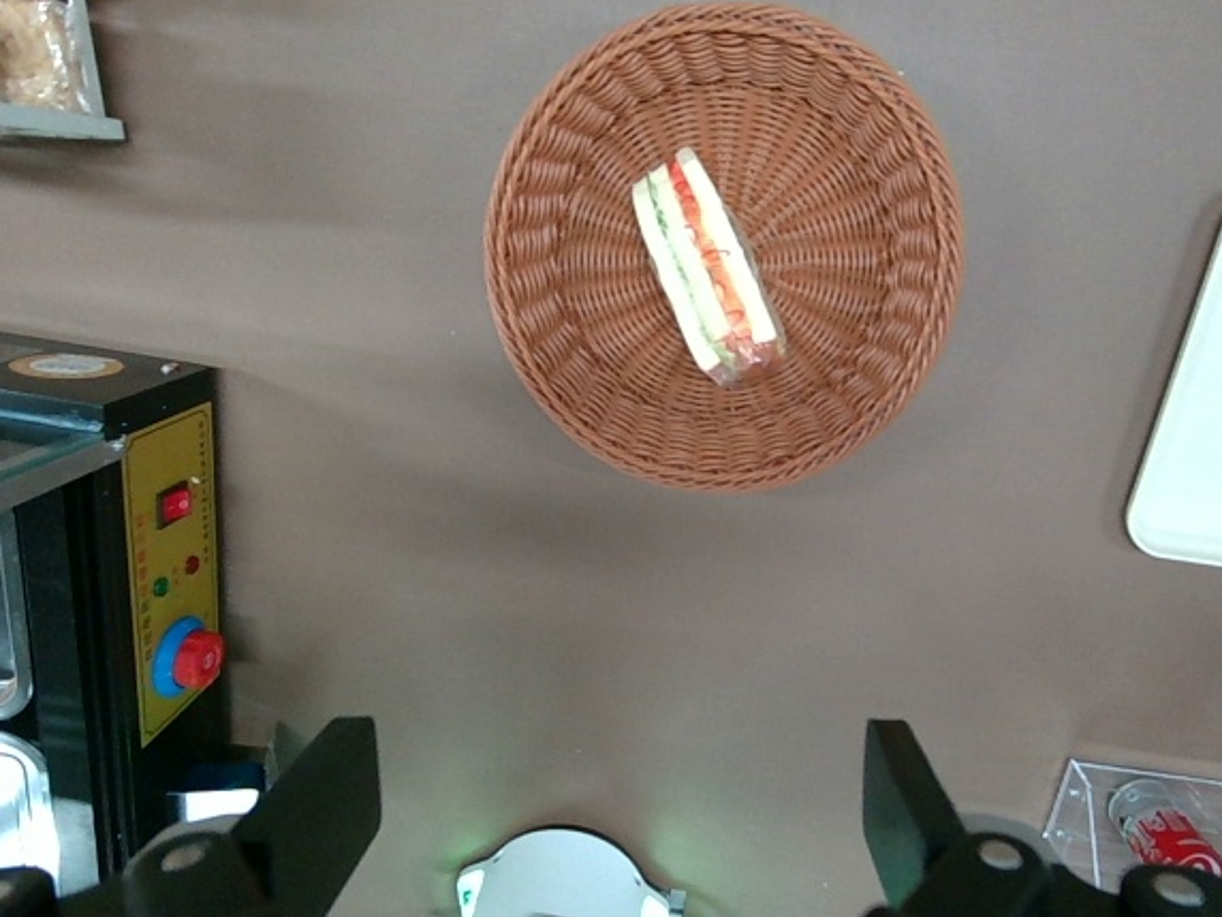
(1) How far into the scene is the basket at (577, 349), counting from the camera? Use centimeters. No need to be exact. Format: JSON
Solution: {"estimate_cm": 57}
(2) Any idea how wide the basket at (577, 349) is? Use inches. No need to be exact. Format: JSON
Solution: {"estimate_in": 11}
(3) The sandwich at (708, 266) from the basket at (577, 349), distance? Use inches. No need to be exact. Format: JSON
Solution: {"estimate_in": 5}
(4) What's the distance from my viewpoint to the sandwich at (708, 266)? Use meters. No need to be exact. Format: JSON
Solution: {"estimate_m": 0.47}
